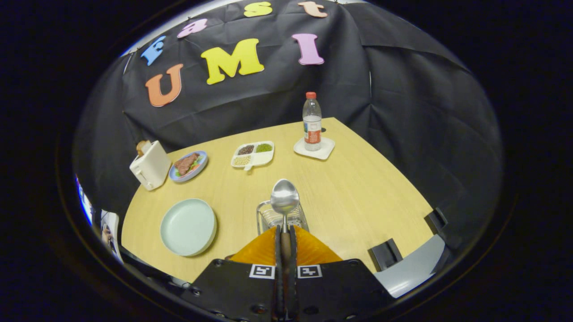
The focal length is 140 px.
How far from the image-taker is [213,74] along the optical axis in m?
0.607

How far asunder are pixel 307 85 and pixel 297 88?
0.075m

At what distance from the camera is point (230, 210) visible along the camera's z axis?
1.115 feet

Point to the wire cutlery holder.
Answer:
(281, 219)

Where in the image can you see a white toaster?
(150, 165)

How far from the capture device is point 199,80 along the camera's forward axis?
0.596 metres

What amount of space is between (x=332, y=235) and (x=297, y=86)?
89.7cm

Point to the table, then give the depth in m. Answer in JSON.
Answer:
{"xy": [358, 188], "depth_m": 0.356}

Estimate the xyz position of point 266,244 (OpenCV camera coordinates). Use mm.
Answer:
(-20, 75, 99)

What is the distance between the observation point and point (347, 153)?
1.618ft

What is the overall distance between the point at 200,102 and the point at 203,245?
0.887 meters

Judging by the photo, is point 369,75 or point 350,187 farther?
point 369,75

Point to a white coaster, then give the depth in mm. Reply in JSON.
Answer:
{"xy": [314, 149], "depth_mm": 507}

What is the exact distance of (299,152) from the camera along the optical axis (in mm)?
510

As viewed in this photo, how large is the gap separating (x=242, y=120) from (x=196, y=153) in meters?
0.400

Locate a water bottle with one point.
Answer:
(312,121)

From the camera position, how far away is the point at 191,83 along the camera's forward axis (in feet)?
1.921

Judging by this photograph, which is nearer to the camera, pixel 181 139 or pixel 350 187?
pixel 350 187

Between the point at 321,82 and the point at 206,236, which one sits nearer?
the point at 206,236

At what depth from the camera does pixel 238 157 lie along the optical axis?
527mm

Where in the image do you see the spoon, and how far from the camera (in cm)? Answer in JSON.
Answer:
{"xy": [284, 201], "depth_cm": 16.2}

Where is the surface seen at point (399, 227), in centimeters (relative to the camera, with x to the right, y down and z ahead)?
(24.8, 16.5, 22.4)

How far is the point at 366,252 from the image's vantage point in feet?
0.654
